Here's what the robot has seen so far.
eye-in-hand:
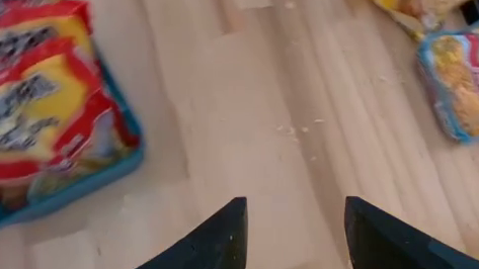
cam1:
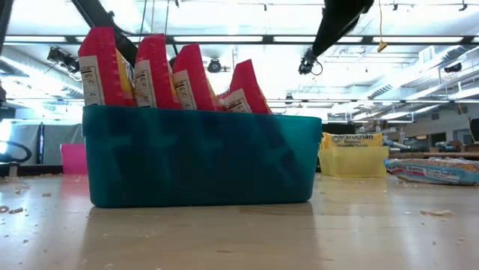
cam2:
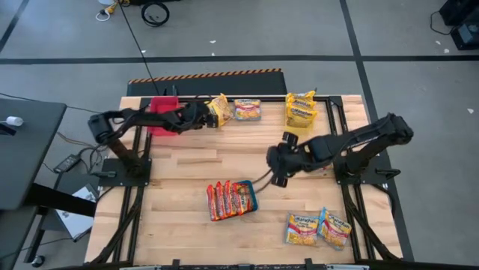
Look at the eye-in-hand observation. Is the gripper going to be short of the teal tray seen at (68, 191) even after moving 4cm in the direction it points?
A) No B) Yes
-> B)
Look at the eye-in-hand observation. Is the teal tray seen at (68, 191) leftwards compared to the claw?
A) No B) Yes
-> B)
